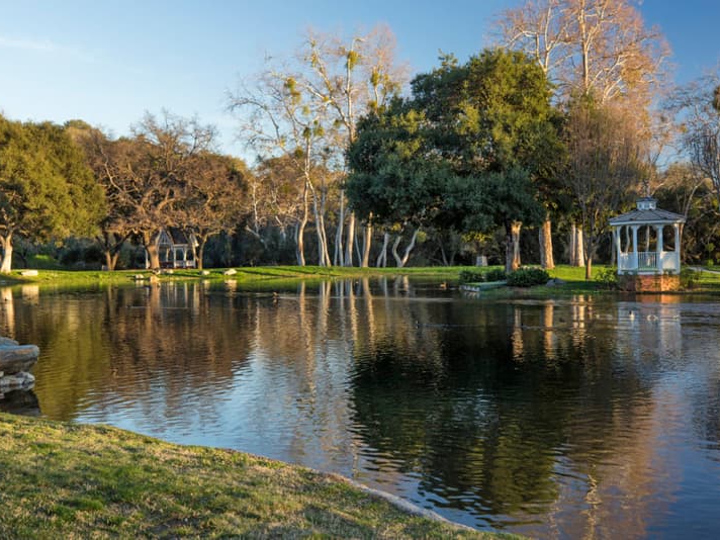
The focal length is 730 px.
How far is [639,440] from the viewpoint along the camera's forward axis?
34.9ft

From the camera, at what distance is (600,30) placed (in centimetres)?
5569

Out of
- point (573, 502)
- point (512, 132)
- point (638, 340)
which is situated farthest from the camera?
point (512, 132)

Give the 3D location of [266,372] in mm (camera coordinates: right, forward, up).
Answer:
(-2128, 16644, -2335)

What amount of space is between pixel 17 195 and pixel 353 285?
3131cm

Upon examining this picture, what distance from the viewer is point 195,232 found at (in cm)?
7727

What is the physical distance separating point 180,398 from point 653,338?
13.5 meters

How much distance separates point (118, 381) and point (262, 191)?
6466 cm

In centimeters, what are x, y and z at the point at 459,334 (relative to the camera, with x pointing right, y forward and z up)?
(309, 2268, -199)

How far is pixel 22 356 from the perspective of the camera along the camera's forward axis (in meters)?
15.1

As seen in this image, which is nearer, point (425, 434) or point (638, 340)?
point (425, 434)

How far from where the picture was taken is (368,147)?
4531 centimetres

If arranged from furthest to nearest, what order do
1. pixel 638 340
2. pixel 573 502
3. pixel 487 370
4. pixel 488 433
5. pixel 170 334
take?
pixel 170 334, pixel 638 340, pixel 487 370, pixel 488 433, pixel 573 502

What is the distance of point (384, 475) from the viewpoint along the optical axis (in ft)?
30.3

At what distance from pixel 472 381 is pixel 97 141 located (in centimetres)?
6718

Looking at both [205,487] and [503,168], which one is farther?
[503,168]

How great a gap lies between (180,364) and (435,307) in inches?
620

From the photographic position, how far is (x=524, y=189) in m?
41.3

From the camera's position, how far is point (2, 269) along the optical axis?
63.7 metres

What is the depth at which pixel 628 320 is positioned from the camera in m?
25.1

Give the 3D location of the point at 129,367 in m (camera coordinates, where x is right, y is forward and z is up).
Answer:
(-5.48, 17.45, -2.33)

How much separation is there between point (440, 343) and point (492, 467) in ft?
37.3

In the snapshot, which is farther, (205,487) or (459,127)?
(459,127)
